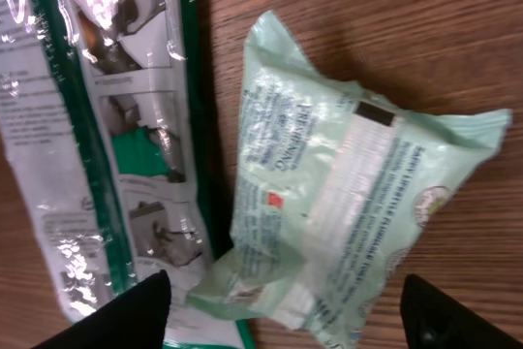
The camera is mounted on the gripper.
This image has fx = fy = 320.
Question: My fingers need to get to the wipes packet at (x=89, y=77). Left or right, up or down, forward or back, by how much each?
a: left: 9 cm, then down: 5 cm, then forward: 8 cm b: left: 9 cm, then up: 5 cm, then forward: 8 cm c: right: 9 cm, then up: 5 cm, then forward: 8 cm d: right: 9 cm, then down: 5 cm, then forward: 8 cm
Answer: b

